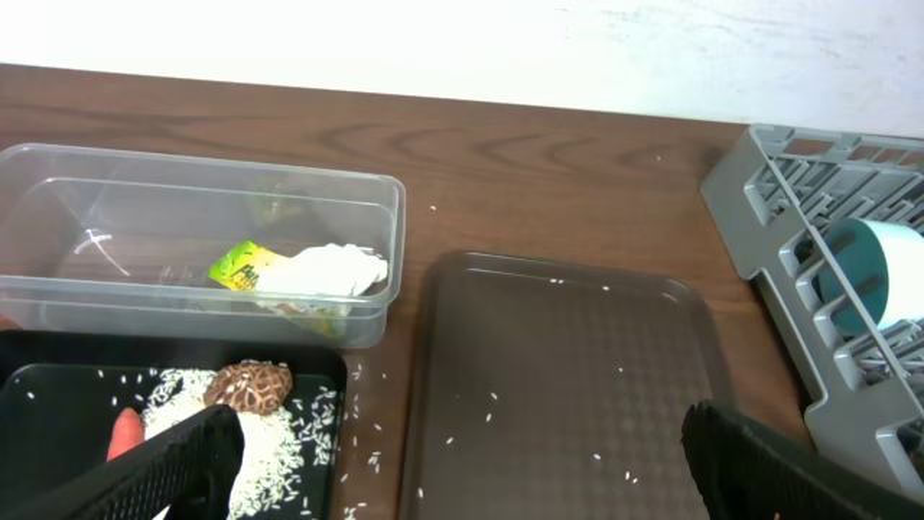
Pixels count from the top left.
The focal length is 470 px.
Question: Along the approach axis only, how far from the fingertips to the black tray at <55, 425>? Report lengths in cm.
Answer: about 18.3 cm

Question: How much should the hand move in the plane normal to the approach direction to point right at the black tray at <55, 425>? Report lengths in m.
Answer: 0.303 m left, 0.188 m down

